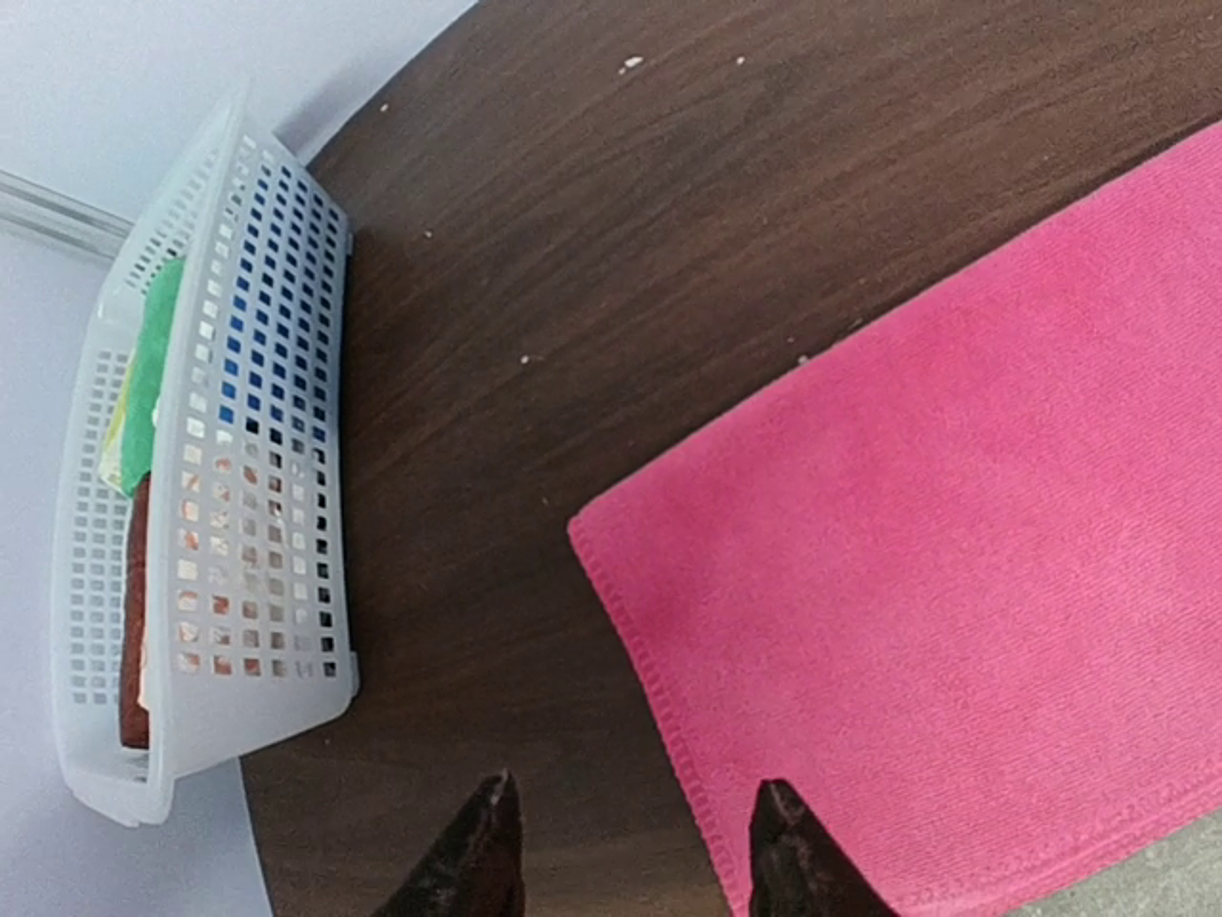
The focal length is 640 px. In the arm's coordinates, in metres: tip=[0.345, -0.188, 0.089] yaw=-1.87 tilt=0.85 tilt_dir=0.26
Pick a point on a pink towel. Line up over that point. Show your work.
Pink towel: pixel (913, 591)
Going straight down, the gripper lands at: (782, 747)
Gap right in the image: about 0.036 m
Gap up in the image: about 0.038 m
Image right, in the arm's axes = (cos(yaw), sin(yaw)) = (cos(-1.87), sin(-1.87)) = (-0.295, -0.956)
Image up, in the arm's axes = (-sin(yaw), cos(yaw)) = (0.956, -0.295)
Move = gap right * image right + gap up * image up = 0.036 * (-0.295, -0.956) + 0.038 * (0.956, -0.295) = (0.026, -0.046) m
Goal = tip + move = (0.345, -0.188) + (0.026, -0.046) = (0.371, -0.234) m
Distance to move = sqrt(0.026^2 + (-0.046)^2) = 0.053 m
Lined up already (within 0.02 m)? 0.053 >= 0.02, so no
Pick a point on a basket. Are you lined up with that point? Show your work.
Basket: pixel (249, 658)
Going straight down, the gripper lands at: (782, 747)
Gap right in the image: about -0.169 m
Gap up in the image: about 0.017 m
Image right, in the arm's axes = (cos(yaw), sin(yaw)) = (cos(-1.87), sin(-1.87)) = (-0.295, -0.956)
Image up, in the arm's axes = (-sin(yaw), cos(yaw)) = (0.956, -0.295)
Move = gap right * image right + gap up * image up = -0.169 * (-0.295, -0.956) + 0.017 * (0.956, -0.295) = (0.066, 0.157) m
Goal = tip + move = (0.345, -0.188) + (0.066, 0.157) = (0.411, -0.031) m
Distance to move = sqrt(0.066^2 + 0.157^2) = 0.170 m
Lined up (within 0.02 m)? 0.170 >= 0.02, so no
